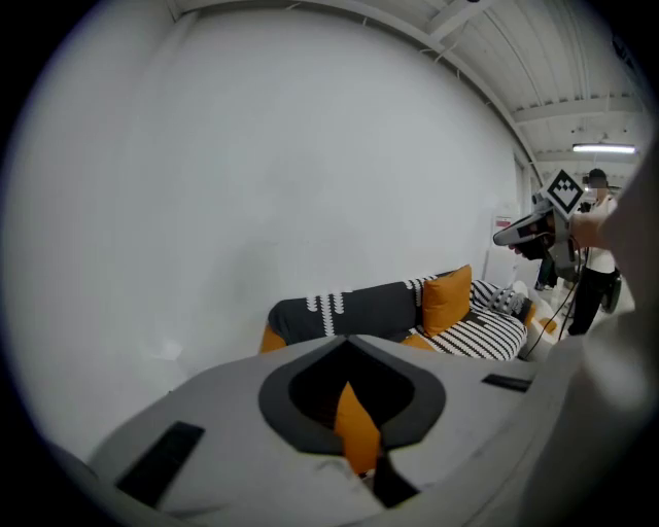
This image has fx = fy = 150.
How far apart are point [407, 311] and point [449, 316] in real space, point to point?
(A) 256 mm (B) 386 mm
(A) 256 mm
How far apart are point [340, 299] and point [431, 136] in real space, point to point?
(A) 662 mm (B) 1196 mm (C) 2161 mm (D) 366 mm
(B) 1196 mm
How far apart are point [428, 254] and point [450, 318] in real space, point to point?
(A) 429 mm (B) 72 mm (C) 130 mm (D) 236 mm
(A) 429 mm
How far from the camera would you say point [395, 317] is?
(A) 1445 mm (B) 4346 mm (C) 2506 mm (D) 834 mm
(D) 834 mm
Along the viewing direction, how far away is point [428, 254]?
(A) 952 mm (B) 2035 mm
(A) 952 mm
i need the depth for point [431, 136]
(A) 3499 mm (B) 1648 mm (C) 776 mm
(C) 776 mm
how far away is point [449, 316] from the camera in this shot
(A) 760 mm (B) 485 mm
(A) 760 mm
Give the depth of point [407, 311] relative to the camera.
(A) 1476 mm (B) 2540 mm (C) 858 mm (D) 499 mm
(C) 858 mm
